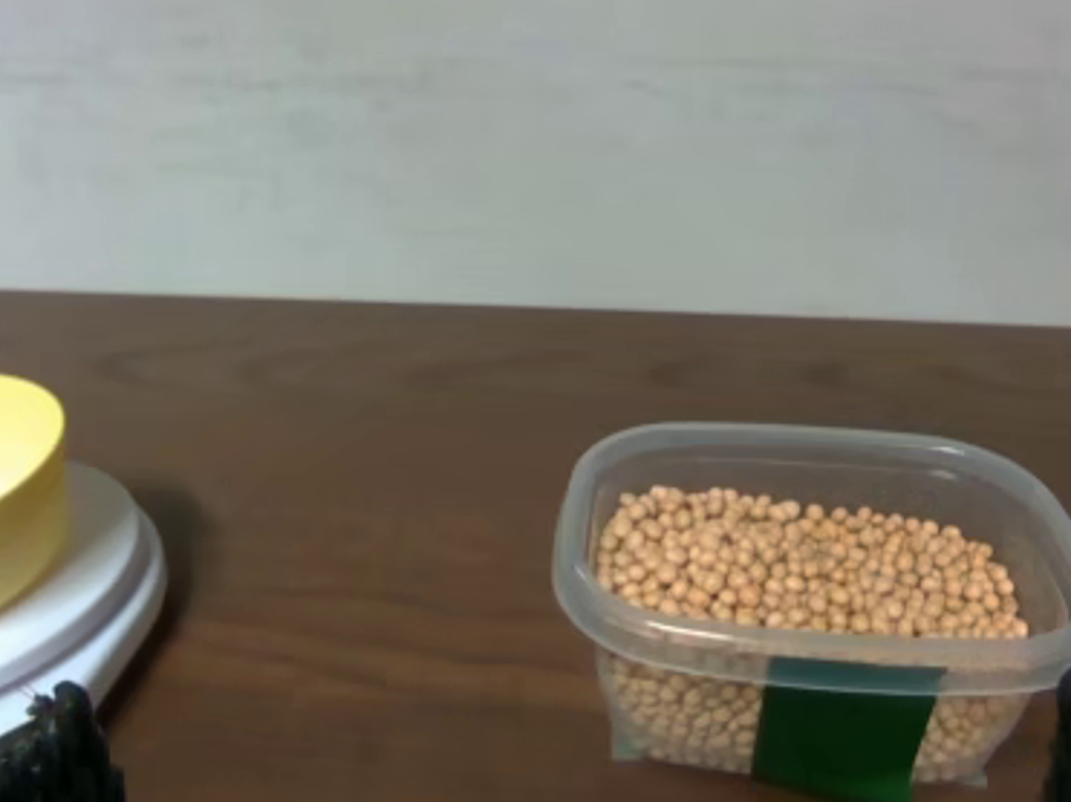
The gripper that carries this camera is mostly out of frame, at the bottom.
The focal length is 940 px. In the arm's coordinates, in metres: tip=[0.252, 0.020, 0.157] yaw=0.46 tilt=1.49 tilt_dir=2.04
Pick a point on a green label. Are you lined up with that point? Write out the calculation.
Green label: pixel (838, 734)
Where the gripper would land, going straight down: below the image
Error right in the image ≈ 0.076 m
Error up in the image ≈ 0.132 m
Image right, in the arm's axes = (cos(yaw), sin(yaw)) = (cos(0.46), sin(0.46)) = (0.896, 0.444)
Image up, in the arm's axes = (-sin(yaw), cos(yaw)) = (-0.444, 0.896)
Move = error right * image right + error up * image up = 0.076 * (0.896, 0.444) + 0.132 * (-0.444, 0.896) = (0.009, 0.152) m
Goal = tip + move = (0.252, 0.020) + (0.009, 0.152) = (0.261, 0.172) m
Length of the move = sqrt(0.009^2 + 0.152^2) = 0.152 m
Lined up (within 0.02 m)? 0.152 >= 0.02, so no
